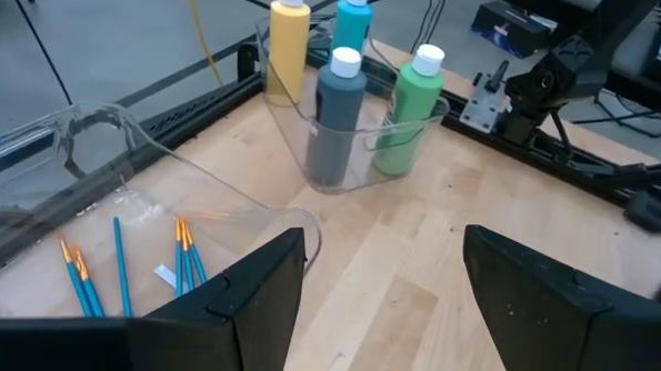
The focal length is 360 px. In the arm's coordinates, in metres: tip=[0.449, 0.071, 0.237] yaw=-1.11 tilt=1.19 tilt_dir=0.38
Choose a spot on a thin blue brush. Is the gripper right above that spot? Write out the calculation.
Thin blue brush: at (117, 224)
Where the gripper would land: below the image
Gap right in the image ≈ -0.195 m
Gap up in the image ≈ 0.155 m
Image right, in the arm's axes = (cos(yaw), sin(yaw)) = (cos(-1.11), sin(-1.11)) = (0.445, -0.896)
Image up, in the arm's axes = (-sin(yaw), cos(yaw)) = (0.896, 0.445)
Move = gap right × image right + gap up × image up = -0.195 × (0.445, -0.896) + 0.155 × (0.896, 0.445) = (0.052, 0.244) m
Goal = tip + move = (0.449, 0.071) + (0.052, 0.244) = (0.501, 0.315) m
Distance to move = √(0.052² + 0.244²) = 0.249 m
Lined up (within 0.02 m)? 0.249 ≥ 0.02, so no
